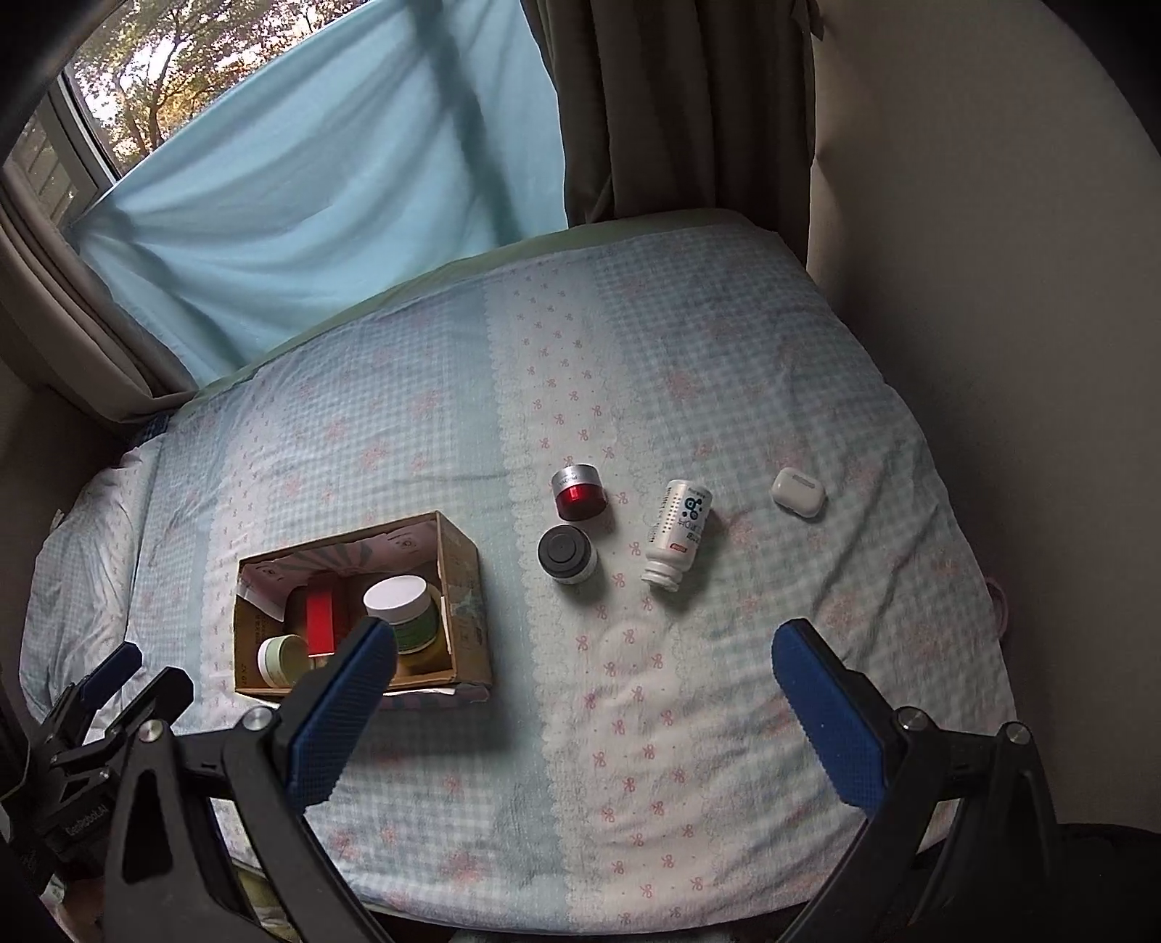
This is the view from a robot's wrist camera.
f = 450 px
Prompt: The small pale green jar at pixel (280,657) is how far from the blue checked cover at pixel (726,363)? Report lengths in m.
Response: 0.664 m

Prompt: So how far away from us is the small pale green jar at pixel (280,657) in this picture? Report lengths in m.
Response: 0.411 m

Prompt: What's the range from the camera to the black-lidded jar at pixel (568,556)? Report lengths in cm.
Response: 43.1 cm

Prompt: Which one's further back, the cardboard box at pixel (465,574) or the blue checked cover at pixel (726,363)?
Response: the blue checked cover

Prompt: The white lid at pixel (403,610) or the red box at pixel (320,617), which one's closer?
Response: the white lid

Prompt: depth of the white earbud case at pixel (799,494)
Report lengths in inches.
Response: 17.0 in

